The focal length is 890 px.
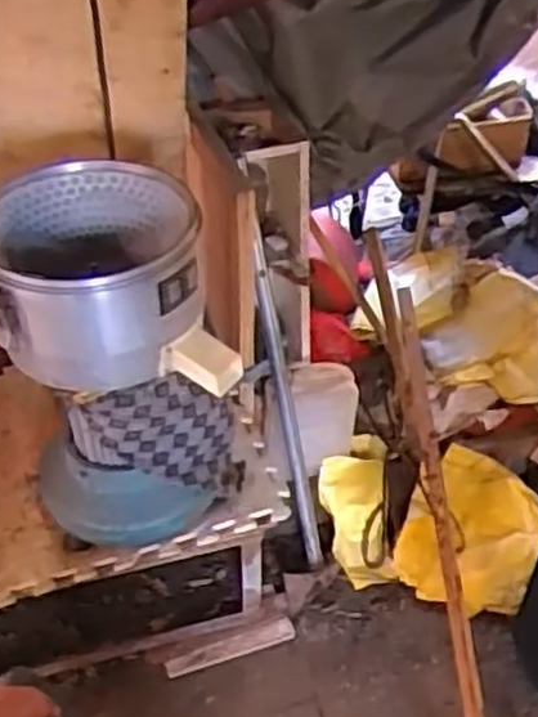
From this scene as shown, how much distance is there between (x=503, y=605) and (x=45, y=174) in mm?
1223

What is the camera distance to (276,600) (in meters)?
1.867

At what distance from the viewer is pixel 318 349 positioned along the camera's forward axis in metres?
2.284

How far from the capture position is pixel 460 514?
1.984m

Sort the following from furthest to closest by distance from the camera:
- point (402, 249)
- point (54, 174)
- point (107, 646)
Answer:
1. point (402, 249)
2. point (107, 646)
3. point (54, 174)

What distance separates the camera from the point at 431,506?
6.289 ft

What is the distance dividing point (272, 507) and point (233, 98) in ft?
3.071

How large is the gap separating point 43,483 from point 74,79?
2.388ft

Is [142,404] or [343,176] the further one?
[343,176]

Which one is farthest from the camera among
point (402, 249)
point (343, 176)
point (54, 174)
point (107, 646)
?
point (402, 249)

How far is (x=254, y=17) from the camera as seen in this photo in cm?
183.0

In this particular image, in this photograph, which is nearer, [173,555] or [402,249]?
[173,555]

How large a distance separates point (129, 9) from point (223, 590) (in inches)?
44.11

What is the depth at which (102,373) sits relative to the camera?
4.224 feet

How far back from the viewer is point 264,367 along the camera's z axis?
180.4 cm

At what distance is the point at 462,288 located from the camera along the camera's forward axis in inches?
86.60

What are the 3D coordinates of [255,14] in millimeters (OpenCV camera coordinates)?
(-26, -670, 1825)

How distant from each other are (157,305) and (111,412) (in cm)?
24.3

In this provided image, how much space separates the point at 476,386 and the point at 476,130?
0.699 m

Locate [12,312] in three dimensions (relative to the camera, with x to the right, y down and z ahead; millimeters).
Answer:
(-344, -60, 1207)

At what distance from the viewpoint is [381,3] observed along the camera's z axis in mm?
1853

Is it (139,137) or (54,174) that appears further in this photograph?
(139,137)

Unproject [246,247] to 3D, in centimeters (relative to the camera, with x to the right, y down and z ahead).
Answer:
(-4.0, -19.6, 162.8)
